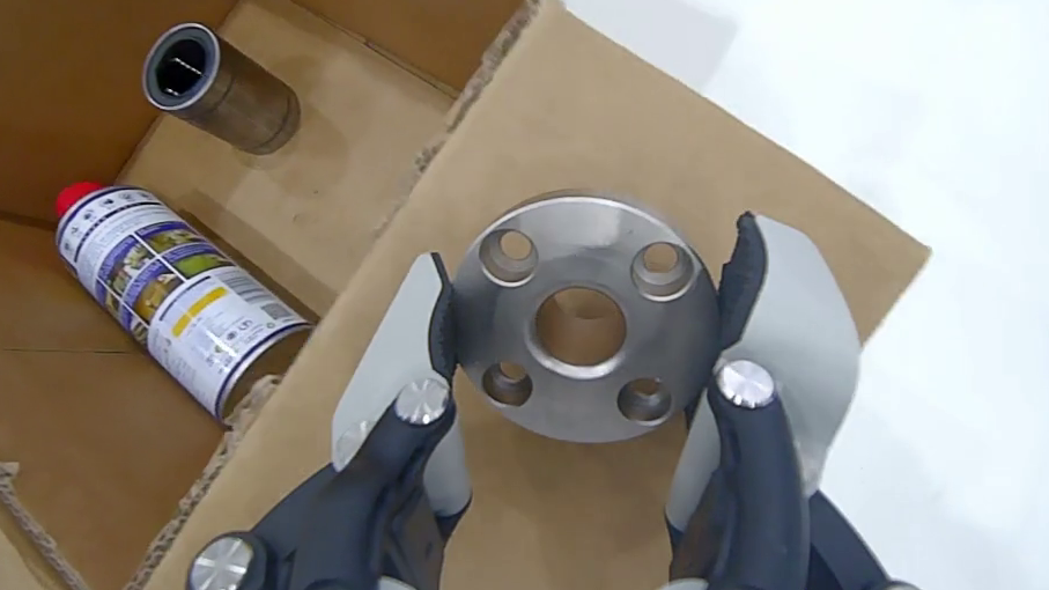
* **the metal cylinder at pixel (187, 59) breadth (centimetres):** 5
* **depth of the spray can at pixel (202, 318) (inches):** 11
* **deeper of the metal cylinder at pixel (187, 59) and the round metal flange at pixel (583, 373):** metal cylinder
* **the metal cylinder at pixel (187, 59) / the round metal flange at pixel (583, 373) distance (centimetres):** 32
